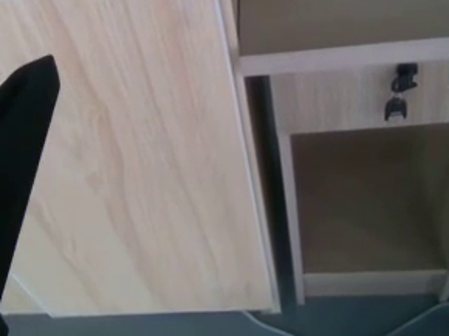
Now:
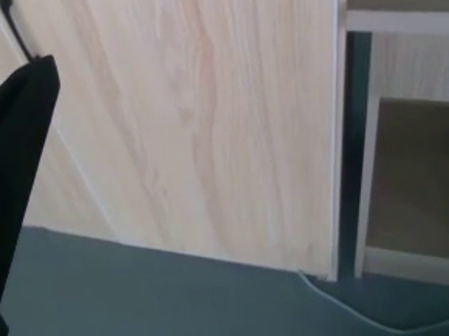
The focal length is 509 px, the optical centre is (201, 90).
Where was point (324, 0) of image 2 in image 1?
[214, 50]
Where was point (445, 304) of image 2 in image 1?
[387, 315]
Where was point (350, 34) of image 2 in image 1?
[248, 80]
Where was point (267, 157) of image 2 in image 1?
[186, 208]
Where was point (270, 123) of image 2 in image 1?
[182, 175]
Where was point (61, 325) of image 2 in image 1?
out of view
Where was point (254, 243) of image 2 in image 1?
[191, 293]
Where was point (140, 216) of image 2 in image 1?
[65, 287]
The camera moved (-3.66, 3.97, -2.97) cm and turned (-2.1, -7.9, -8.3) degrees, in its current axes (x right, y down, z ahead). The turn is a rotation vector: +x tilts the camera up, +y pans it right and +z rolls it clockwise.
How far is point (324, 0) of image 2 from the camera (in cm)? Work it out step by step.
Same point in image 1: (214, 50)
Lens distortion: small
Corrected for the turn = (214, 50) rotated by (2.1, 7.9, 8.3) degrees = (292, 38)
Parallax in y = 38 − 0 = 38 px
Pixels from centre = 38 − 90 = -52 px
Depth = (focal length × move down − pixels from centre × move ahead) / parallax = (509 × 3.97 − (-52) × (-2.97)) / 38 = (2020.73 − 154.44) / 38 = 1866.29 / 38 = 49.1 cm
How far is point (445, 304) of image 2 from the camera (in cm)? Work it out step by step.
Same point in image 1: (387, 315)
Lens distortion: small
Corrected for the turn = (387, 315) rotated by (2.1, 7.9, 8.3) degrees = (431, 336)
Parallax in y = 336 − 304 = 32 px
Pixels from centre = 336 − 90 = 246 px
Depth = (focal length × move down − pixels from centre × move ahead) / parallax = (509 × 3.97 − 246 × (-2.97)) / 32 = (2020.73 − (-730.62)) / 32 = 2751.35 / 32 = 86.0 cm
